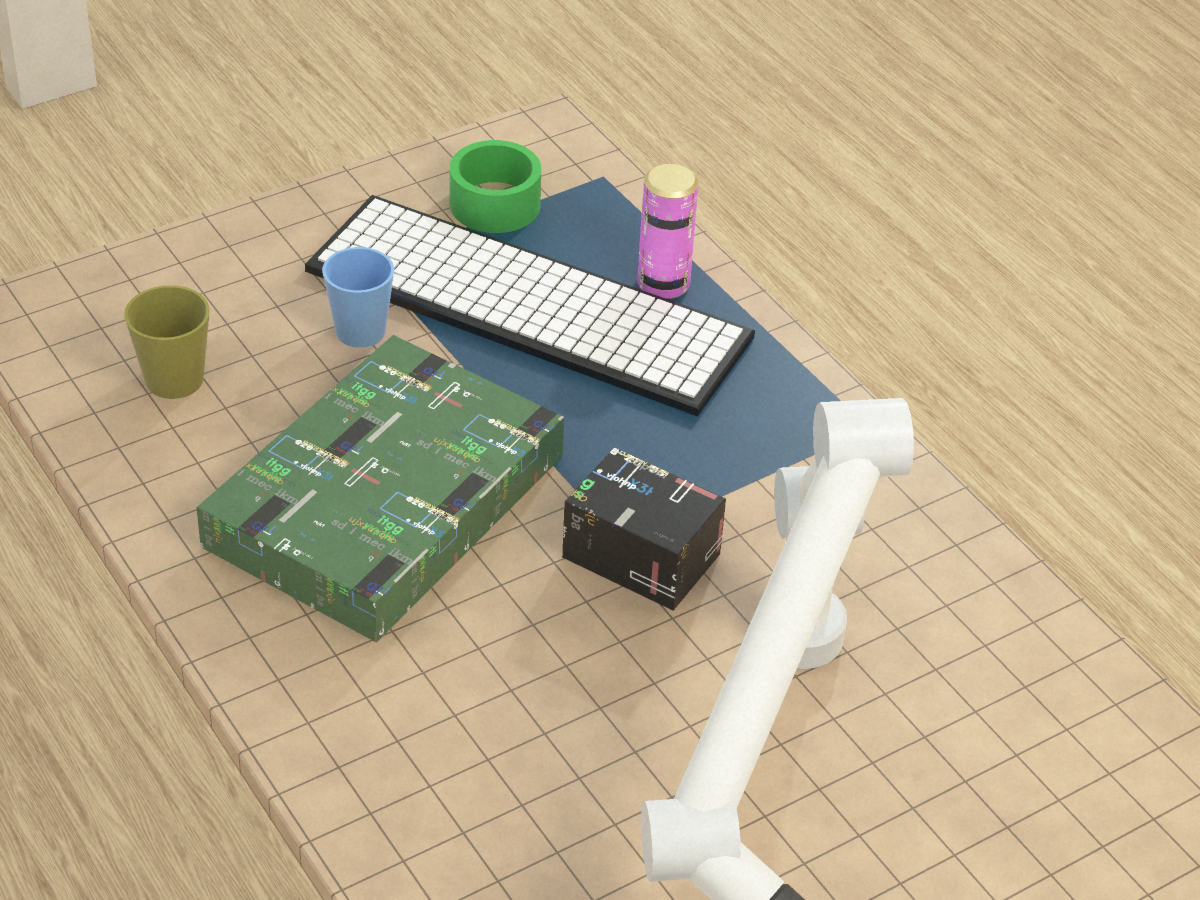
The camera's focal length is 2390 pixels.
The straight-line distance between the can located at (x=667, y=230) and the box located at (x=643, y=528) is 39cm.
The can located at (x=667, y=230) sits 232cm from the camera.
The keyboard located at (x=546, y=306) is at a depth of 234cm.
The z-distance from the camera to the box located at (x=643, y=528) is 205cm.
Pixel (x=480, y=421) lies at roughly 217cm from the camera.
The camera's distance to the cup located at (x=169, y=338) comes out to 218cm.
